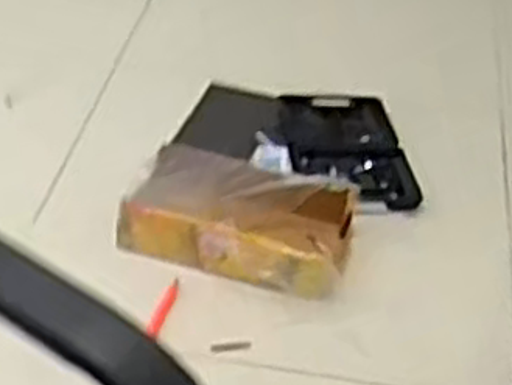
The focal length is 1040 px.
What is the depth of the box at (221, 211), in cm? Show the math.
Edge pixels: (121, 200), (349, 252)
True size ≈ 38.4 cm
Size in pixels = √((349 - 121)² + (252 - 200)²) = 234 px
Depth = focal length × true size / size in pixels = 1040 × 38.4 / 234 = 170.7 cm
